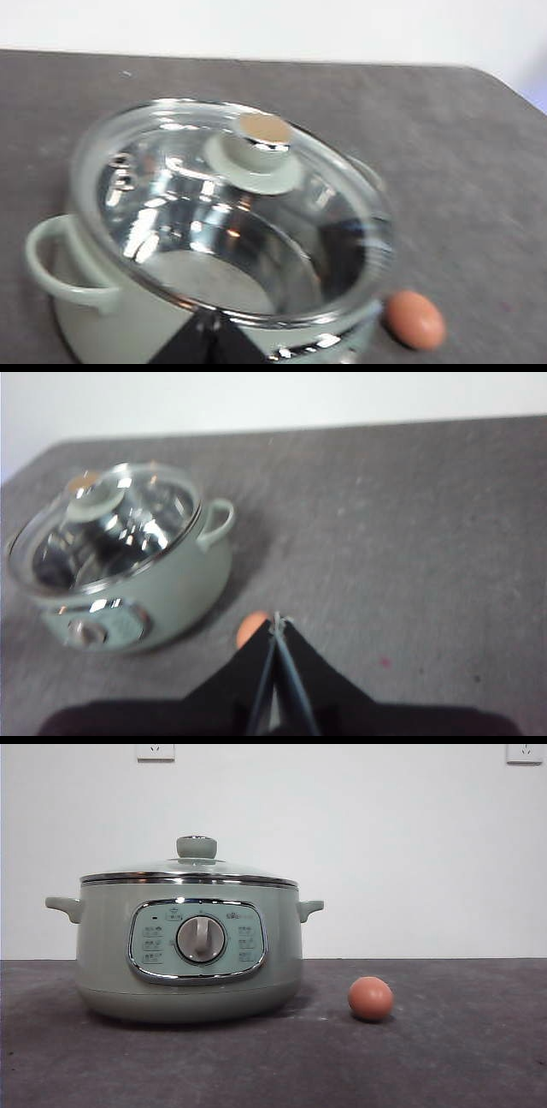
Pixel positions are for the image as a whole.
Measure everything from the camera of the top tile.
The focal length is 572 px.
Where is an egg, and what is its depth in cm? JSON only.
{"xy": [416, 321], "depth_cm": 50.8}
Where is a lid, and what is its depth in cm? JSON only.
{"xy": [231, 212], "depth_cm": 52.4}
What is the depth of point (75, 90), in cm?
72.4
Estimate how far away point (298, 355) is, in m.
0.34
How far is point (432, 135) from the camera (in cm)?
86.0
